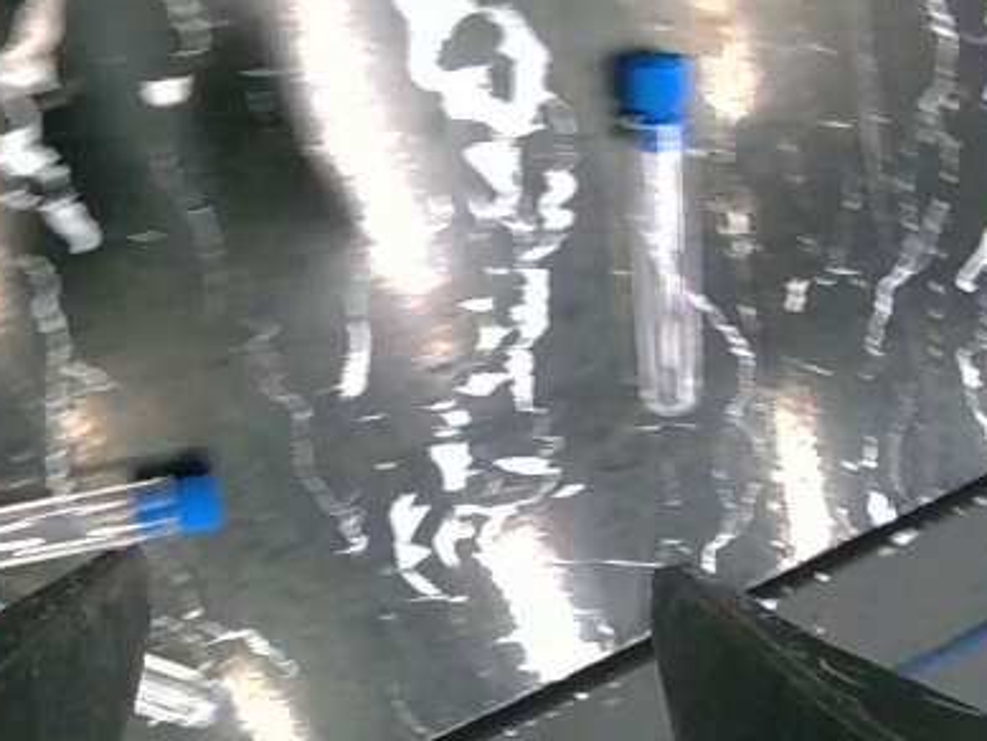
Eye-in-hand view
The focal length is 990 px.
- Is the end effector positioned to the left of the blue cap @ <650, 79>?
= yes
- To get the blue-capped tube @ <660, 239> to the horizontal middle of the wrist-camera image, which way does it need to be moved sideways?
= left
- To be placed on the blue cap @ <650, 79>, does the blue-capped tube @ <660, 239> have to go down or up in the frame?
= up
